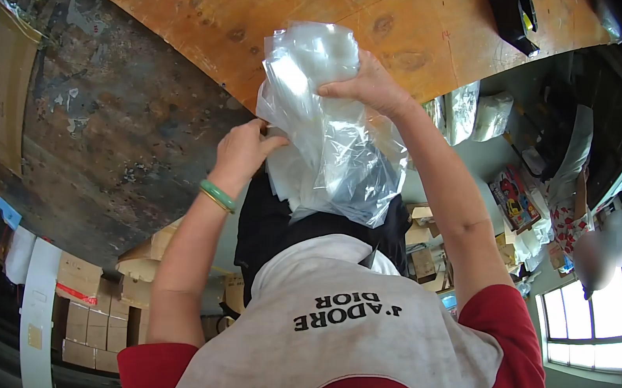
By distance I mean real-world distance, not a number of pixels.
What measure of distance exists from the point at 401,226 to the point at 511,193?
5.491ft

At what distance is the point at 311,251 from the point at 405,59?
351 millimetres

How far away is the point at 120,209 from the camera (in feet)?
1.954

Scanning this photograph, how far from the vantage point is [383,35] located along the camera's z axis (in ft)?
0.977

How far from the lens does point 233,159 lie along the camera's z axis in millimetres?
332

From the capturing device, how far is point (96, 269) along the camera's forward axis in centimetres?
107.9

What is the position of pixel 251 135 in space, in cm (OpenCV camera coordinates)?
(-8.7, -8.7, 34.2)

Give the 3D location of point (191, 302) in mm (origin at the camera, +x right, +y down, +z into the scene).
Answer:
(-162, 147, 276)

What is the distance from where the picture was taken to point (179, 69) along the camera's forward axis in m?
0.309

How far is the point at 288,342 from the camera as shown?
0.536ft

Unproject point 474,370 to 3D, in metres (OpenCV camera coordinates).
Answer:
(0.133, 0.134, 0.118)

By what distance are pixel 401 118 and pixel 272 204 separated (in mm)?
294

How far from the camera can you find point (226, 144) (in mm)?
342

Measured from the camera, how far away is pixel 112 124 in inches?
13.84

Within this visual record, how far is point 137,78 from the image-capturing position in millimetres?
297
